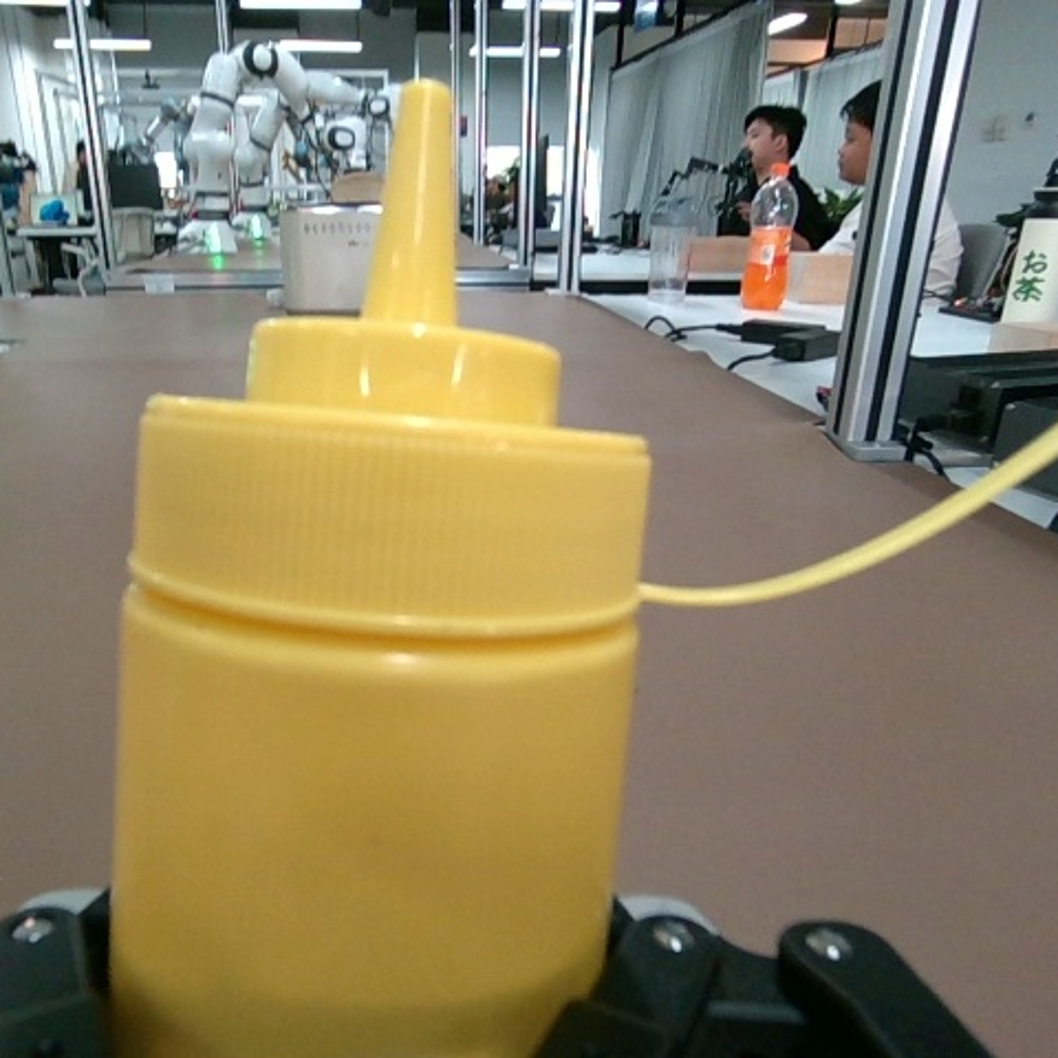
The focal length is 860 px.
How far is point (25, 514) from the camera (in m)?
0.552
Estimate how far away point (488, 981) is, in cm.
8.7
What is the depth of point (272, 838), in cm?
8.4
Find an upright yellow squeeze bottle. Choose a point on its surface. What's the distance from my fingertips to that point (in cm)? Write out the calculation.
Where the fingertips would meet: pixel (378, 843), depth: about 16.4 cm
Upright yellow squeeze bottle: pixel (389, 664), depth: about 8.1 cm
Forward = object depth - fingertip depth = 8.1 - 16.4 = -8.3 cm
Right of the fingertips: about 0.6 cm
Down from the fingertips: about -4.7 cm
Total distance = sqrt(forward^2 + right^2 + down^2) = sqrt((-8.3)^2 + 0.6^2 + (-4.7)^2) = 9.6 cm
